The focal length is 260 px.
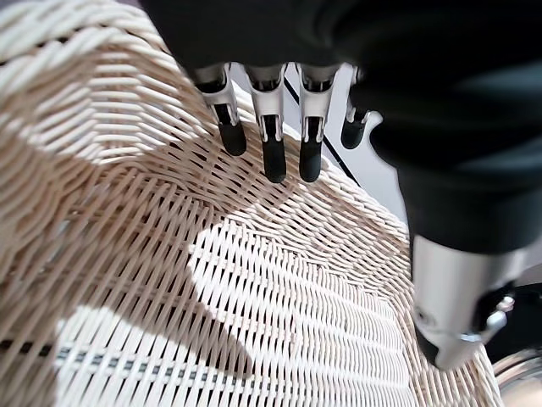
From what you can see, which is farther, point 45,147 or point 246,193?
point 246,193

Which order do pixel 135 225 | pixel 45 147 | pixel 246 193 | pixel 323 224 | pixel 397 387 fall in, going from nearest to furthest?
1. pixel 45 147
2. pixel 135 225
3. pixel 246 193
4. pixel 323 224
5. pixel 397 387

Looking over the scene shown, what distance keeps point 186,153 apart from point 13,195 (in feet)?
0.24

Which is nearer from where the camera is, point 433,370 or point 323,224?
point 323,224

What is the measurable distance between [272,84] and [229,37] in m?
0.04

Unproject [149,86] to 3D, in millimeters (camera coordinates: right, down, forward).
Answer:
(-57, -59, 120)

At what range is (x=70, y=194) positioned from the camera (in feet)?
0.37

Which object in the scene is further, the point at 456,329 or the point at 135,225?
the point at 135,225

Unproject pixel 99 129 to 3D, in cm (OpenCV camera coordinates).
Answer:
(-7.9, -3.9, 11.8)

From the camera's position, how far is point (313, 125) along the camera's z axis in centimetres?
12.4

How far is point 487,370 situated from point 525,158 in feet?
0.79

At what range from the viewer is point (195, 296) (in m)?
0.13

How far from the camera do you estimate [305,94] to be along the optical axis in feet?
0.36

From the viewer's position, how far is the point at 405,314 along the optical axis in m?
0.26

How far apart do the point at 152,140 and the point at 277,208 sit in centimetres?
8.2

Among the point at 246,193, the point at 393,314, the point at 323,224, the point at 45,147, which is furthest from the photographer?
the point at 393,314

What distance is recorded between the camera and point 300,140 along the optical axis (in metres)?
0.15

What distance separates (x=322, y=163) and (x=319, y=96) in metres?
0.06

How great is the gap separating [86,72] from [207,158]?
0.204 ft

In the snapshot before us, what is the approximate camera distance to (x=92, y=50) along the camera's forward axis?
0.316 feet

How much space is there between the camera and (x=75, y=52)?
0.299ft

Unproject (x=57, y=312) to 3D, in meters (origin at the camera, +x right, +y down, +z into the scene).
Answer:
(-0.079, 0.034, 0.096)

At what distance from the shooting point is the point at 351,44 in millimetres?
52
